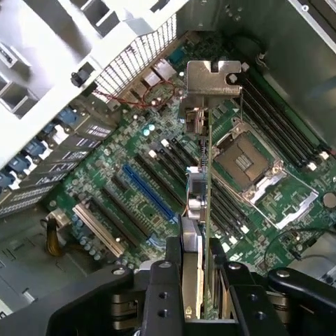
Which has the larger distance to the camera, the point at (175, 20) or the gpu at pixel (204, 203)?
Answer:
the point at (175, 20)
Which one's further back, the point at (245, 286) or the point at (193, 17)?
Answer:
the point at (193, 17)
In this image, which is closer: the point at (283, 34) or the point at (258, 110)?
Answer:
the point at (283, 34)
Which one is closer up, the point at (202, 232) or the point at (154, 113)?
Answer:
the point at (202, 232)
